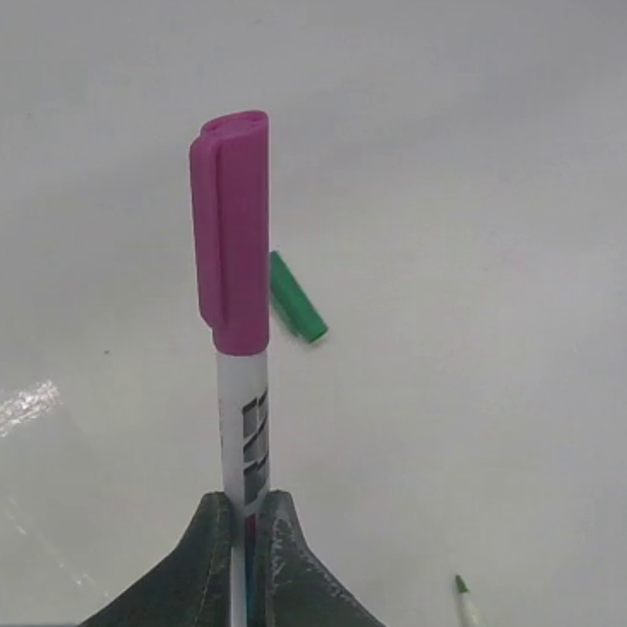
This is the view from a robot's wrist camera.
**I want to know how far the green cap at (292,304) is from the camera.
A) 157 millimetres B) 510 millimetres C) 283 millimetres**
C) 283 millimetres

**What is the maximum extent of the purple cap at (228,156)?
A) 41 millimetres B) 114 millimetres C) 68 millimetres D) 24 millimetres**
A) 41 millimetres

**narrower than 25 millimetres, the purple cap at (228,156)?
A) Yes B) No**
A) Yes

